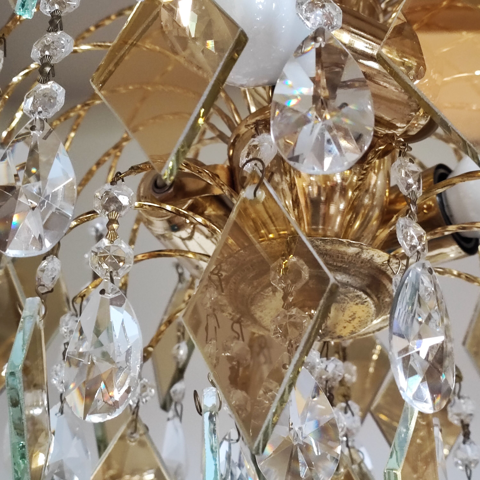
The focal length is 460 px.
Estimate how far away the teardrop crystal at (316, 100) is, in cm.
14.1
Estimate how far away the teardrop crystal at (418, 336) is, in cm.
14.9
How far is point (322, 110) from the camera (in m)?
0.13
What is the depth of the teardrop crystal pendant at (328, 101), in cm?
14.1
